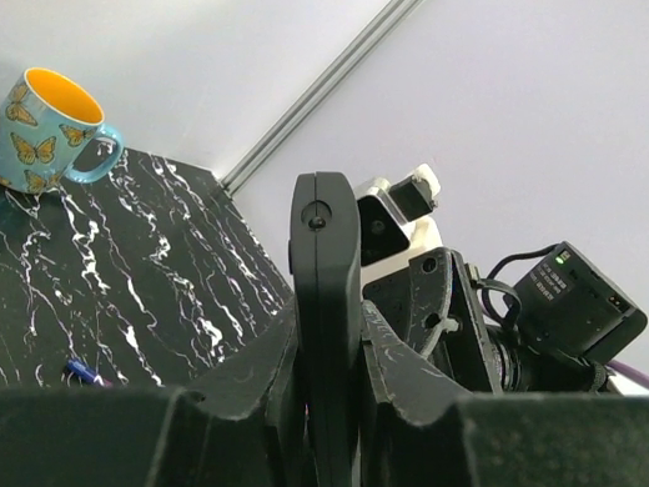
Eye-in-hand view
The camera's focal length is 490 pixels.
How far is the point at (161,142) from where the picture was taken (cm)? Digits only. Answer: 83.5
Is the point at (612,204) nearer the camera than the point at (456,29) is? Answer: yes
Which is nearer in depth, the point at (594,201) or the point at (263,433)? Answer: point at (263,433)
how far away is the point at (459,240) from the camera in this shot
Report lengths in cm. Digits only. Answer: 82.0
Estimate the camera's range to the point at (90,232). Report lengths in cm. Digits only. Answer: 58.8
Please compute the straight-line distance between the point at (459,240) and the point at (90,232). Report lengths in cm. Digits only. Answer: 56.0
